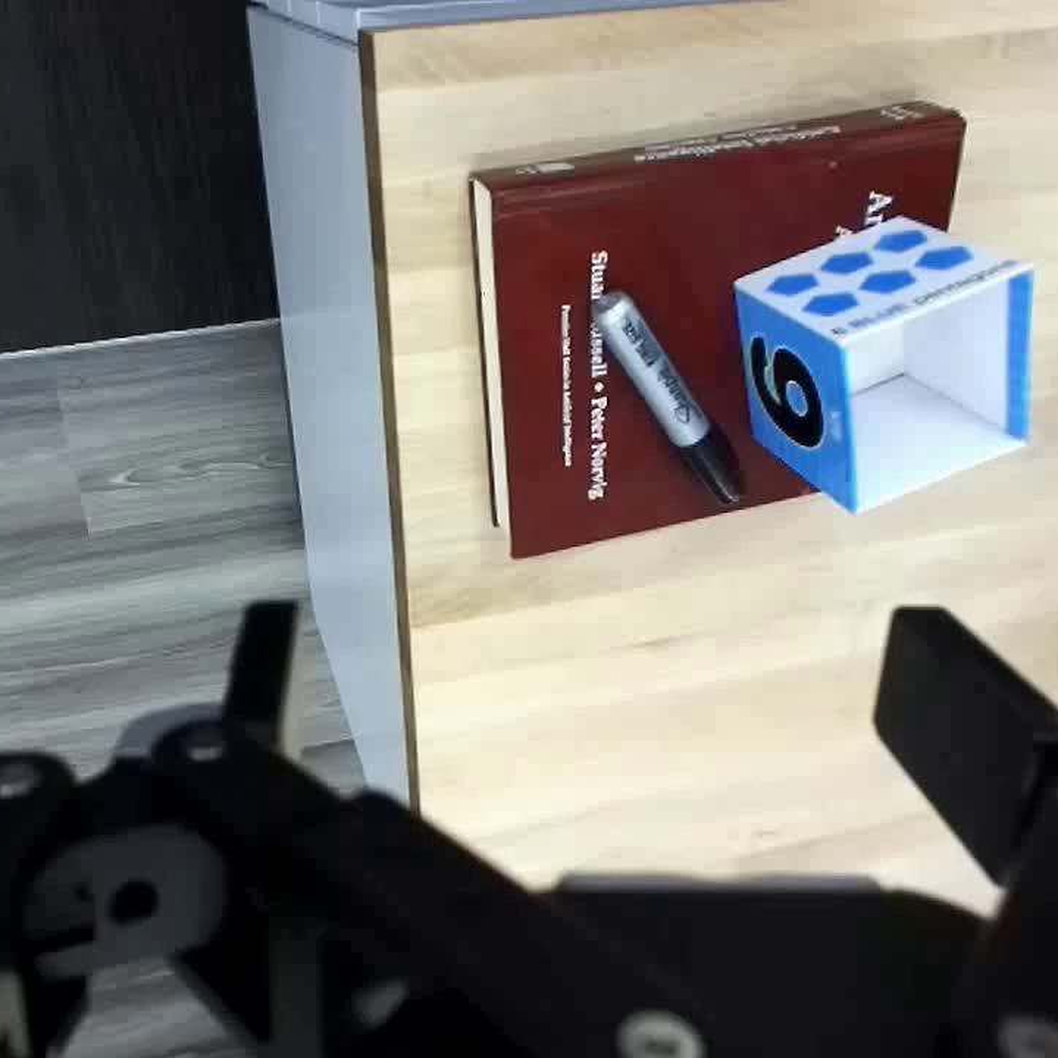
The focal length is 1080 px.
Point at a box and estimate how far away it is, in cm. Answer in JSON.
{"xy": [886, 321], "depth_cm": 45.7}
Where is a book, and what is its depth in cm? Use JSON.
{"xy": [651, 222], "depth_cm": 50.7}
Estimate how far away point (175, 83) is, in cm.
125.2
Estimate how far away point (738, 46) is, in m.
0.515
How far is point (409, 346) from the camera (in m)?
0.549
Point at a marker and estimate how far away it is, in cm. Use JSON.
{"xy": [631, 343], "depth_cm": 51.5}
